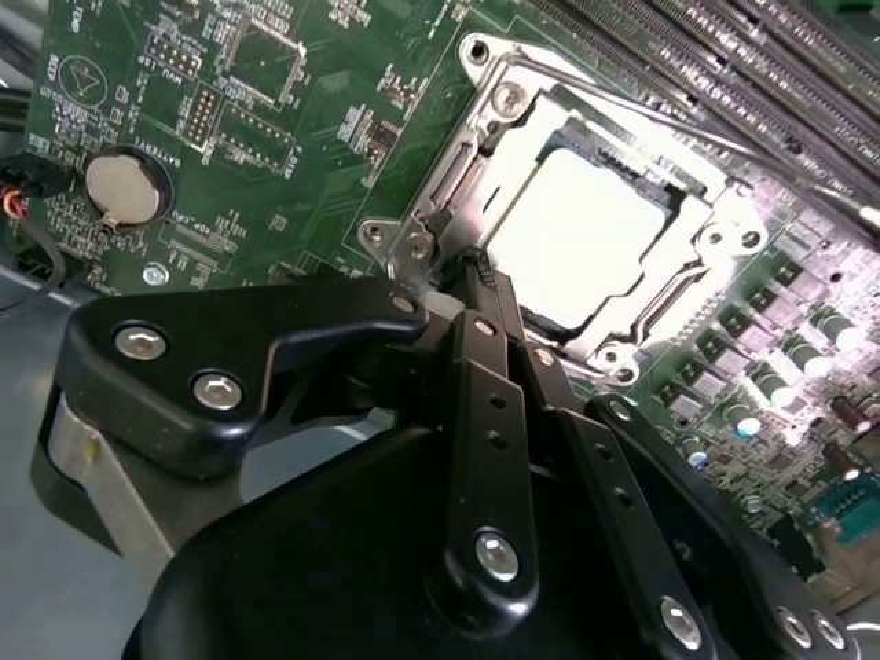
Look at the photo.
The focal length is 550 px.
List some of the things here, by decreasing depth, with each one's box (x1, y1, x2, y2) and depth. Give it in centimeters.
- cylindrical capacitor: [822, 444, 862, 481]; 19.3 cm
- cylindrical capacitor: [679, 436, 710, 470]; 19.3 cm
- cylindrical capacitor: [830, 396, 872, 434]; 18.3 cm
- cylindrical capacitor: [725, 403, 762, 437]; 18.3 cm
- cylindrical capacitor: [754, 370, 796, 408]; 17.6 cm
- cylindrical capacitor: [786, 340, 832, 378]; 17.2 cm
- cylindrical capacitor: [814, 312, 866, 351]; 16.4 cm
- green motherboard: [28, 0, 880, 531]; 14.7 cm
- black cable connector: [0, 153, 74, 198]; 14.3 cm
- black RAM slot: [649, 0, 880, 175]; 13.8 cm
- black RAM slot: [734, 0, 880, 117]; 13.5 cm
- black RAM slot: [569, 0, 880, 197]; 13.5 cm

